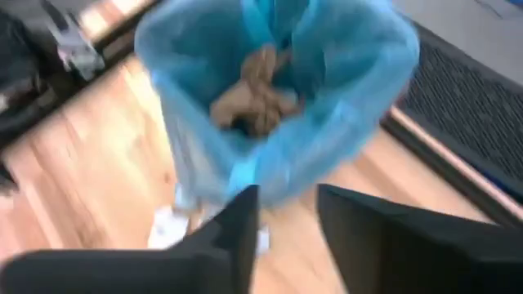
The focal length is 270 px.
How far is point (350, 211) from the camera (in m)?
0.079
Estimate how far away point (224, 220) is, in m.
0.074
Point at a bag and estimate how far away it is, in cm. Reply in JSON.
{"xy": [351, 39], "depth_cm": 24.3}
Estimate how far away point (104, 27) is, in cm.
58.2
